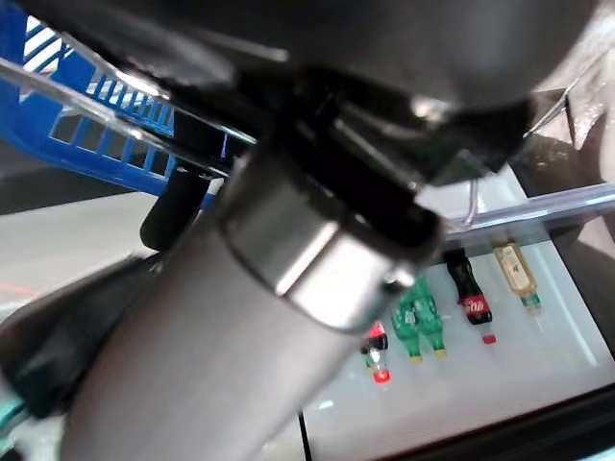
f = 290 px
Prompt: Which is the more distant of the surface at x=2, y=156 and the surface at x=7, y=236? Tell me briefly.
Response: The surface at x=7, y=236, by depth.

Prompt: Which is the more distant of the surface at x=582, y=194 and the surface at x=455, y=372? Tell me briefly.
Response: The surface at x=455, y=372, by depth.

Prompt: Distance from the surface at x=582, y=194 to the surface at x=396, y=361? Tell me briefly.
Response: Somewhere around 21.5 inches.

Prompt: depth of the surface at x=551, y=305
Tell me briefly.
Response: Approximately 30.6 inches.

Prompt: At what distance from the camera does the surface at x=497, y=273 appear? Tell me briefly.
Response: The depth is 32.0 inches.

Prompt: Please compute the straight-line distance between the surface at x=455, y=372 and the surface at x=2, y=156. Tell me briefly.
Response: My estimate is 46.9 inches.

